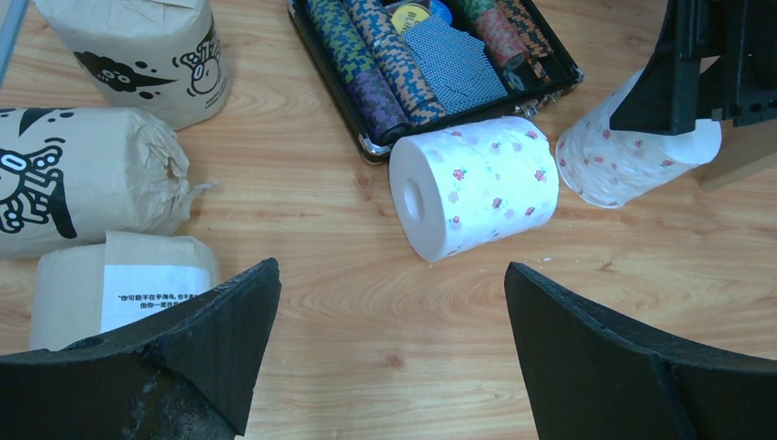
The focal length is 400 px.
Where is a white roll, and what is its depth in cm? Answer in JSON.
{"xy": [473, 174], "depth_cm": 31.3}
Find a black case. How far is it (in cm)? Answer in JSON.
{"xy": [521, 103], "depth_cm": 44.0}
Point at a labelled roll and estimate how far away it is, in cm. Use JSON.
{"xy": [95, 162], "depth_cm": 24.8}
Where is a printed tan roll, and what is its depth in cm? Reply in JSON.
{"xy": [109, 283], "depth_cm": 21.9}
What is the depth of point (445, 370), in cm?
35.9
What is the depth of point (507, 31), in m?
0.461
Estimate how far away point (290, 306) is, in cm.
34.5
